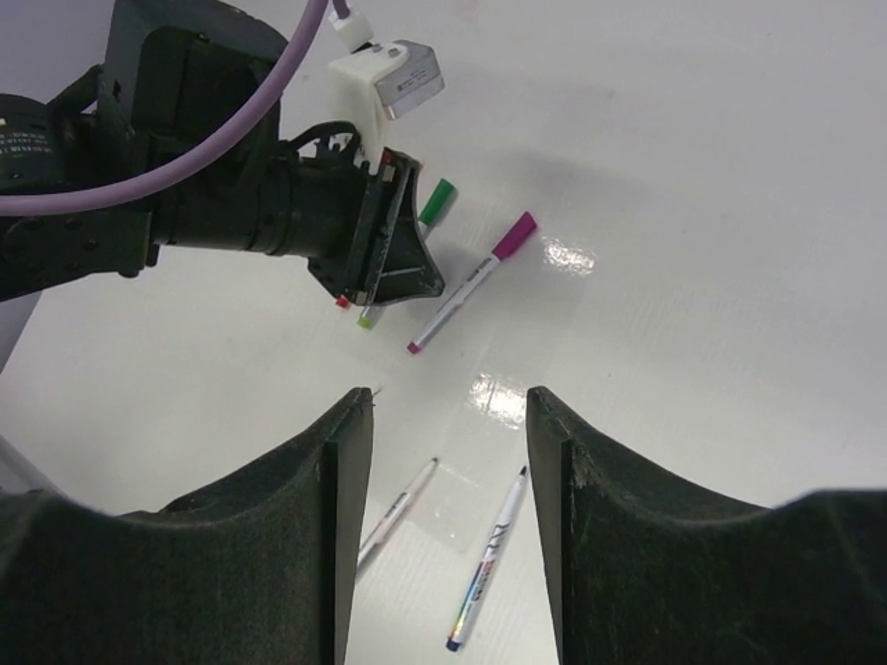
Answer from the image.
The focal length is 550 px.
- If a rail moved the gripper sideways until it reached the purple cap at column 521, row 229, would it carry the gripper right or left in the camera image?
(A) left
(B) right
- (B)
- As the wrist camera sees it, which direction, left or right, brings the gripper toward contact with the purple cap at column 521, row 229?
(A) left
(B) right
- (B)
